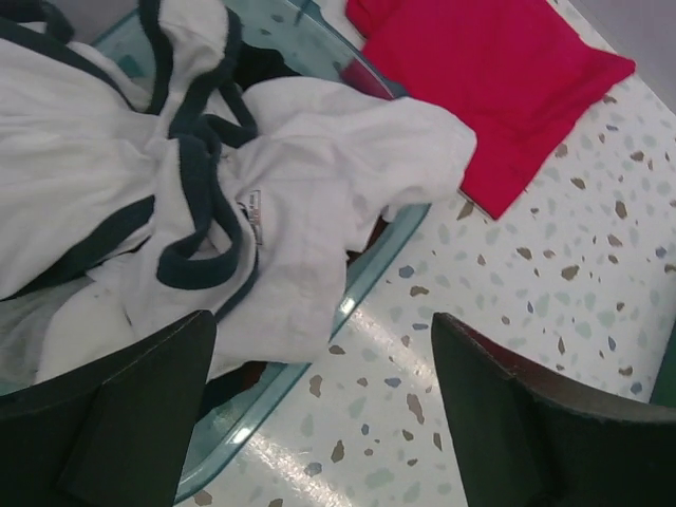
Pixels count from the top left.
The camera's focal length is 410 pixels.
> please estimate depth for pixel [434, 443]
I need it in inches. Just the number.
15.3
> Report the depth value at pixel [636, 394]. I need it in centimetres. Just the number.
44.6
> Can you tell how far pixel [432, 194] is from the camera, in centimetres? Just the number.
27.5
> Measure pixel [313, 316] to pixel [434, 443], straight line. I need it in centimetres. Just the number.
22.9
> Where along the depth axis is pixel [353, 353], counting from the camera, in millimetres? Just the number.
378
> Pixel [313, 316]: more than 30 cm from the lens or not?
no
